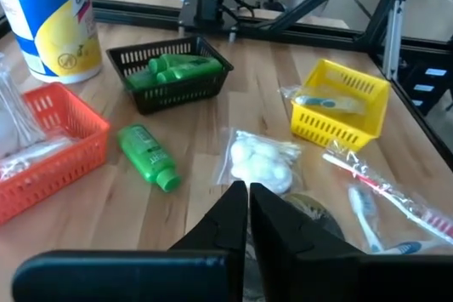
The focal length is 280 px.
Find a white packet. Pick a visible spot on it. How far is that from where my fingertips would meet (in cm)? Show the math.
Where the fingertips would meet: pixel (248, 199), depth ≈ 11.0 cm
White packet: pixel (257, 161), depth ≈ 32.1 cm
Forward = object depth - fingertip depth = 32.1 - 11.0 = 21.1 cm
Right of the fingertips ≈ 3.1 cm
Down from the fingertips ≈ -0.7 cm
Total distance = √(forward² + right² + down²) = √(21.1² + 3.1² + (-0.7)²) = 21.3 cm
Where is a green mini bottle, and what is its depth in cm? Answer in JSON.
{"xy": [167, 60], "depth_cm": 39.1}
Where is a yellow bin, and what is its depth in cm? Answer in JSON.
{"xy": [321, 124], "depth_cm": 35.2}
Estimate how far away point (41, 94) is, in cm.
31.4
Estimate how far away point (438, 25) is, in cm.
307.4
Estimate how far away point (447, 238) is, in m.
0.267
